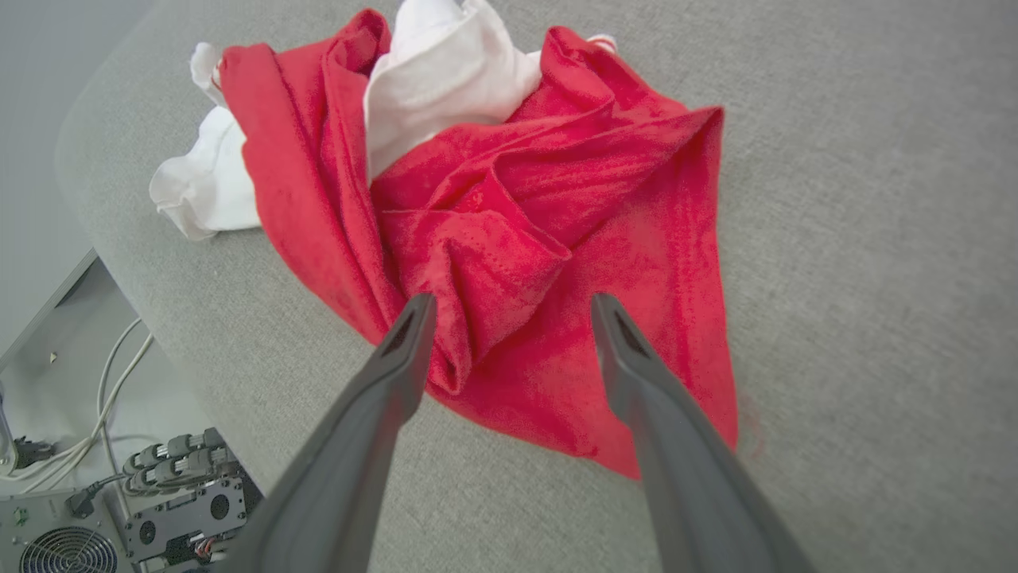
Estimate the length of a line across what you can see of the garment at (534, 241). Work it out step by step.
Physical size ≈ 15.9 cm
Edge pixels: (280, 254), (714, 233)
Size in pixels = sqrt((714 - 280)^2 + (254 - 233)^2) = 435 px
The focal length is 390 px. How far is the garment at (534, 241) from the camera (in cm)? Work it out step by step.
Distance = focal length * physical size / size in pixels = 390 * 15.9 / 435 = 14.3 cm
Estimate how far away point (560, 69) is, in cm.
15.6
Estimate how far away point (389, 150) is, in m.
0.128
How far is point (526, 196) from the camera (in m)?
0.128
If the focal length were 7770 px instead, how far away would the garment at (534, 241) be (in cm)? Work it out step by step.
Distance = focal length * physical size / size in pixels = 7770 * 15.9 / 435 = 284.0 cm
